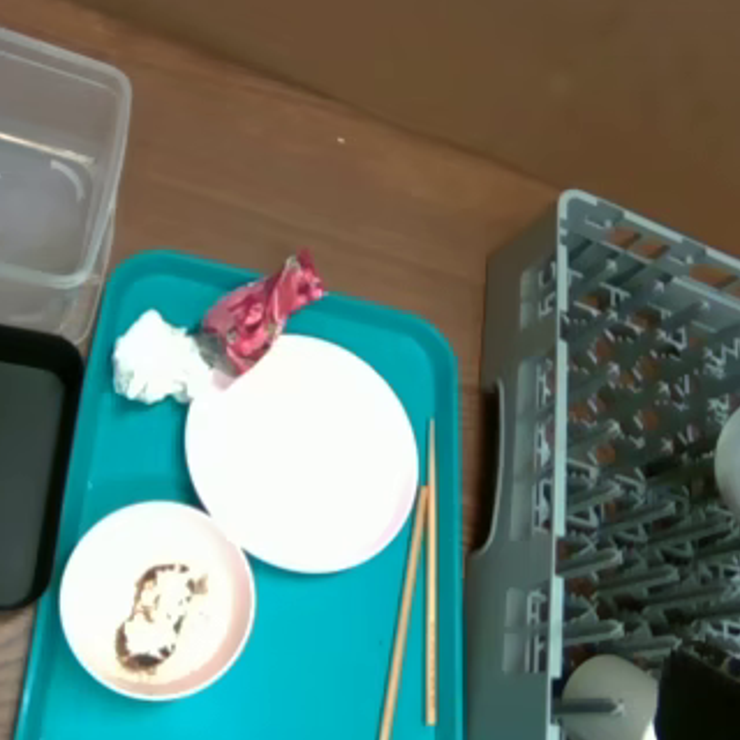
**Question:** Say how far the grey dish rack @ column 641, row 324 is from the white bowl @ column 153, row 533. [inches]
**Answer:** 21 in

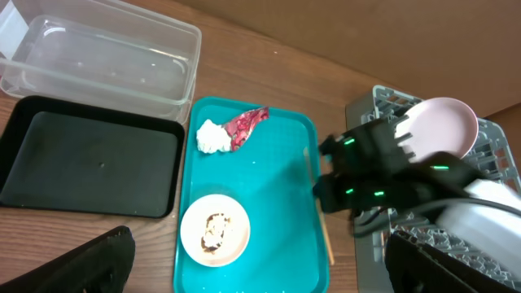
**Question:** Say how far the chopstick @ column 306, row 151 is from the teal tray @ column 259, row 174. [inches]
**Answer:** 5 in

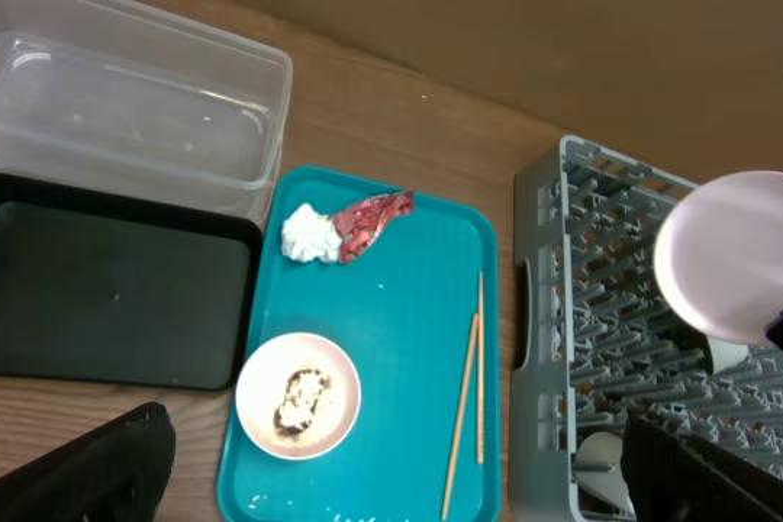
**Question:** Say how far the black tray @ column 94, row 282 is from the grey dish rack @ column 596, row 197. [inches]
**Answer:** 26 in

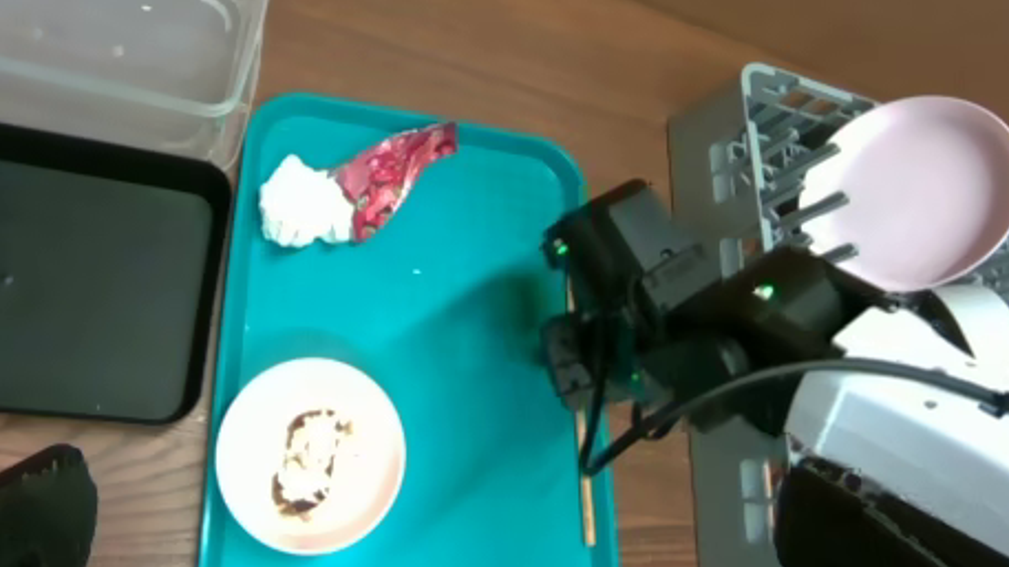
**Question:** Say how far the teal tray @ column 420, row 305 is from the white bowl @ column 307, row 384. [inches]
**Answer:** 5 in

